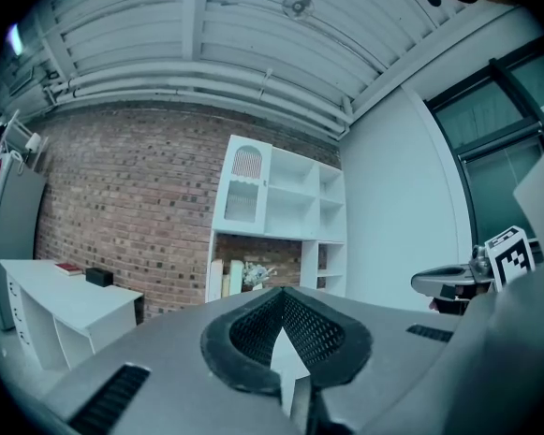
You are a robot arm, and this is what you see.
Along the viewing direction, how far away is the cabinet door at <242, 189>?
851 mm

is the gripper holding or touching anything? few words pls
nothing clearly visible in its grip

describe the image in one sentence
A wide-angle gripper view of a room with a brick wall, a tall white shelving unit, a white desk on the left, a dark-framed window on the right and exposed pipes under a white ceiling.

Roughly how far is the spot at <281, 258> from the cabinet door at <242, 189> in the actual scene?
665 mm

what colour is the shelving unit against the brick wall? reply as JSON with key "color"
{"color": "white"}

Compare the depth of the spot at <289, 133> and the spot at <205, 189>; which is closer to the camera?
The spot at <205, 189>

